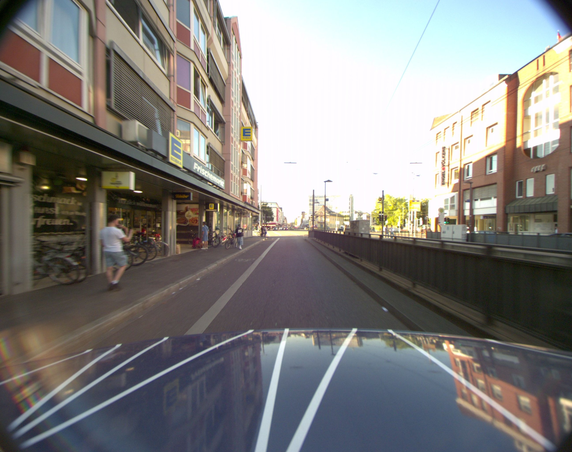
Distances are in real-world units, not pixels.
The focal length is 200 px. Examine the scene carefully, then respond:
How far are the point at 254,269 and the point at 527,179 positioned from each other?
28.3 meters

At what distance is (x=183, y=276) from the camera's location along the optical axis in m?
6.44

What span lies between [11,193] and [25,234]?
0.84 m

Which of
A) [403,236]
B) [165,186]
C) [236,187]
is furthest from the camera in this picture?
[403,236]

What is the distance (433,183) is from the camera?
102 feet

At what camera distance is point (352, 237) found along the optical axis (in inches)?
310

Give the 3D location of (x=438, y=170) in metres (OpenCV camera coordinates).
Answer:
(22.68, -8.71, 30.18)

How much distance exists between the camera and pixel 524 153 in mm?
20789

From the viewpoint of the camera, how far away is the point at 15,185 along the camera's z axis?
3.94 m

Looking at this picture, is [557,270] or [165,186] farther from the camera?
[165,186]

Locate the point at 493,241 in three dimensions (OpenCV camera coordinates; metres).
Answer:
(13.30, 0.85, 12.95)

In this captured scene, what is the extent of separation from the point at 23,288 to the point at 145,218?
1121cm

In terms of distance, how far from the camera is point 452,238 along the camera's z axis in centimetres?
1568

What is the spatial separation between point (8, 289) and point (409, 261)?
304 inches

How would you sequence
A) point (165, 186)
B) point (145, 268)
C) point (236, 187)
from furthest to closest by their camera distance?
point (236, 187), point (165, 186), point (145, 268)

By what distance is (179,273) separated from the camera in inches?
272

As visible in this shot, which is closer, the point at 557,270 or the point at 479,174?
the point at 557,270

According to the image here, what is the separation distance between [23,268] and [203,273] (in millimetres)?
3846

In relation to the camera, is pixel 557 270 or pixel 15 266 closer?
pixel 557 270

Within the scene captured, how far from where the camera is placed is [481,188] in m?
23.5

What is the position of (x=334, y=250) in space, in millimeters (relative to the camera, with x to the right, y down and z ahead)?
(2517, 1191, 10665)

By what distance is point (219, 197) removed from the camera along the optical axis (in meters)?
12.3

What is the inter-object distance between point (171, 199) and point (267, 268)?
18.7 ft
